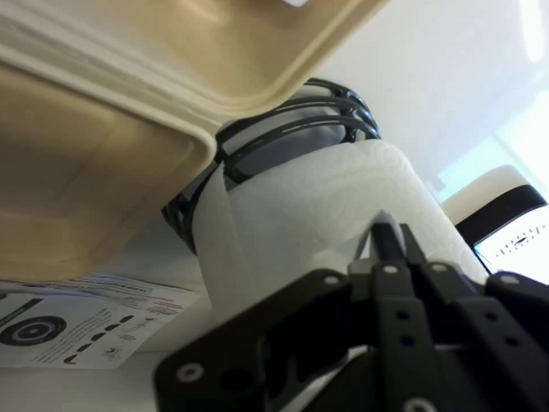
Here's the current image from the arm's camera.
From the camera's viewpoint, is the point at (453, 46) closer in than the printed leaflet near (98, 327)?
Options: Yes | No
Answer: Yes
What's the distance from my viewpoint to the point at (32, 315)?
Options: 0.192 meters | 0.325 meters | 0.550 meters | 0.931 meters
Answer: 0.325 meters
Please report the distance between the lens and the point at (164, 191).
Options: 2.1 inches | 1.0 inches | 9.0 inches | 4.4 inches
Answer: 9.0 inches
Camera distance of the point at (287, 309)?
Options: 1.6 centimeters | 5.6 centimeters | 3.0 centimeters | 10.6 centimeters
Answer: 10.6 centimeters
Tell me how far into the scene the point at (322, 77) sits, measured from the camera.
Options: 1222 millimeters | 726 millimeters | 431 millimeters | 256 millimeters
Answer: 256 millimeters
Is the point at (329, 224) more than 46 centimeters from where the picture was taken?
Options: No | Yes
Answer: No
